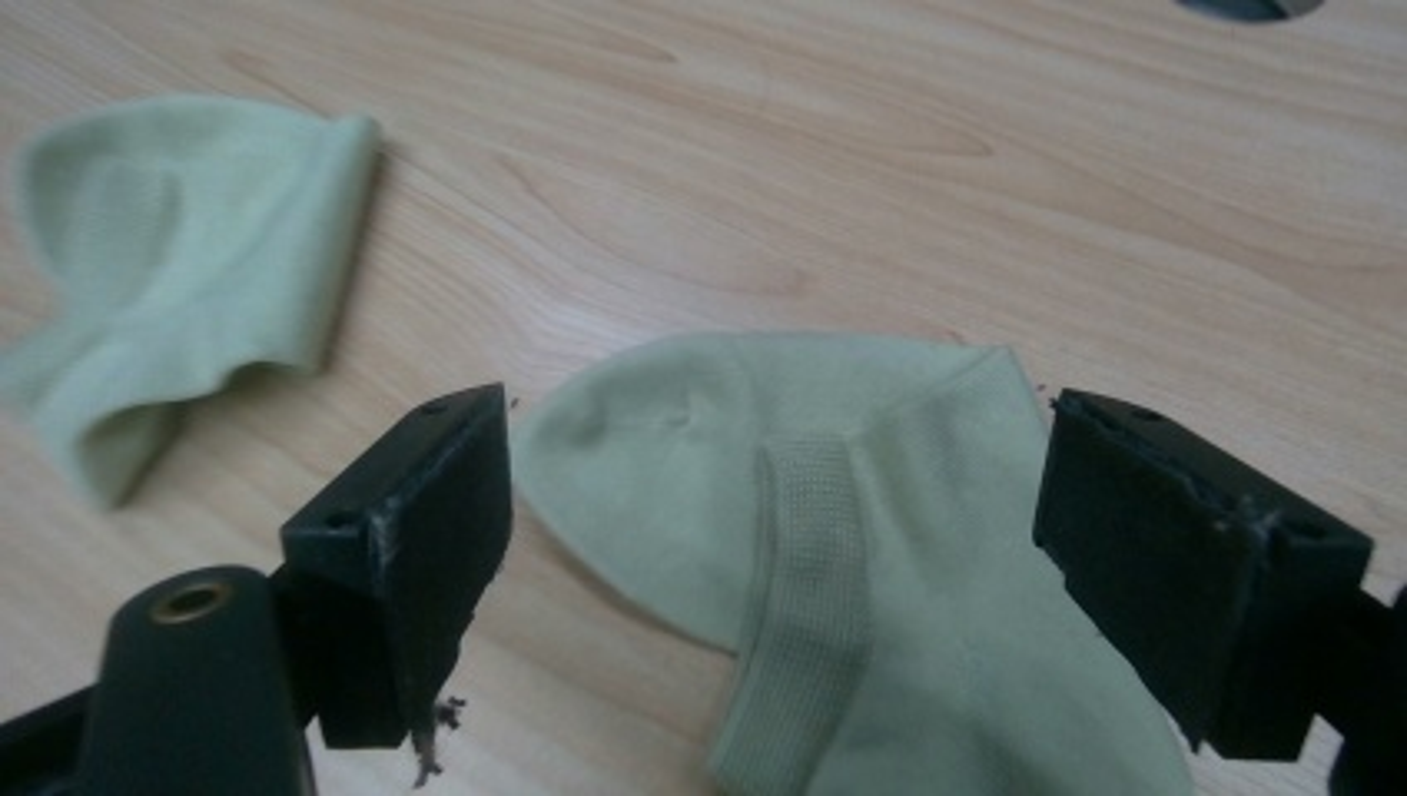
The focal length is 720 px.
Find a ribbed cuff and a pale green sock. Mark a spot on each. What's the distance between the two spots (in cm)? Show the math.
Ribbed cuff: pixel (804, 655), depth: about 13.5 cm
Pale green sock: pixel (194, 194), depth: about 19.3 cm
Gap in the image plane: about 18.7 cm
Depth gap = 19.3 - 13.5 = 5.8 cm
Total distance = sqrt(gap in the image plane^2 + depth gap^2) = sqrt(18.7^2 + 5.8^2) = 19.6 cm
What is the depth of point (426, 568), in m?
0.071
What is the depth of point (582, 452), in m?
0.161
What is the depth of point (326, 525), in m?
0.062
